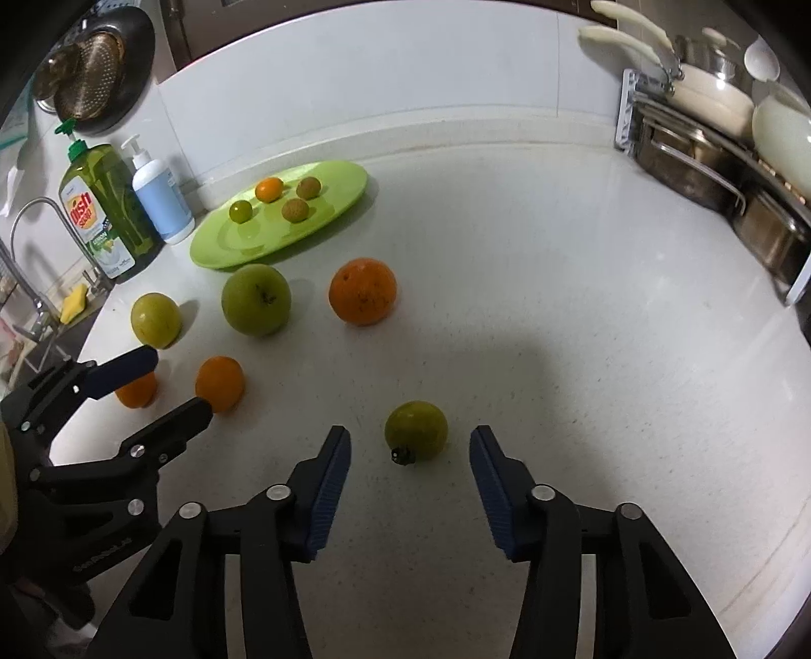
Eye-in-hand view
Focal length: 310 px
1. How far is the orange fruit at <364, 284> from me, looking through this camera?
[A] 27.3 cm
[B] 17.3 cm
B
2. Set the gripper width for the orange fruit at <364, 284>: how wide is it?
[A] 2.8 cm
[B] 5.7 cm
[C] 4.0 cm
C
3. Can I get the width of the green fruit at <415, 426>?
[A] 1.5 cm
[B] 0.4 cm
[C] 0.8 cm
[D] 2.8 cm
D
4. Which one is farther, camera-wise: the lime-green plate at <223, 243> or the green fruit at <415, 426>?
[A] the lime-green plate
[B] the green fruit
A
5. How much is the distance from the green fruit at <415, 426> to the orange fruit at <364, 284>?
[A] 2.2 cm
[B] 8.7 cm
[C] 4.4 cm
B
